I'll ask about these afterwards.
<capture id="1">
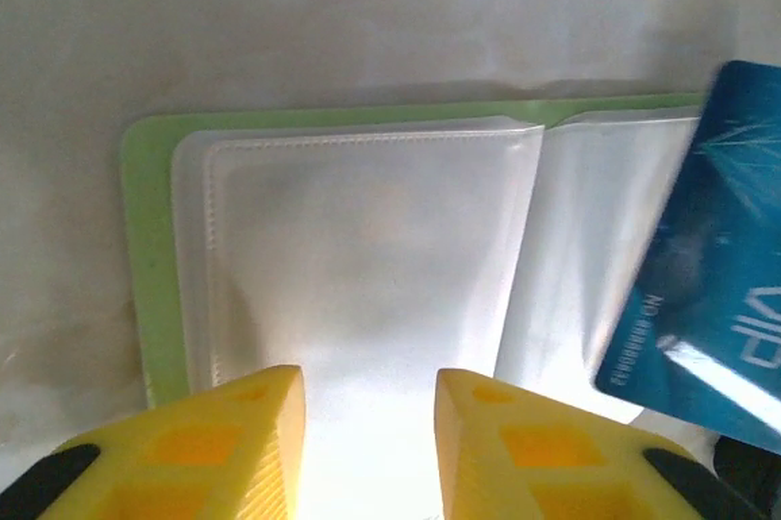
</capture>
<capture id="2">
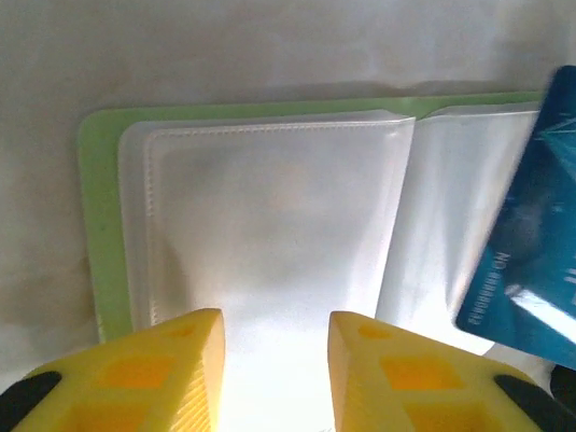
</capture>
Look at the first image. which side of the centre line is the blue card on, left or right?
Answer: right
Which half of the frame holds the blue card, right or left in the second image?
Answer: right
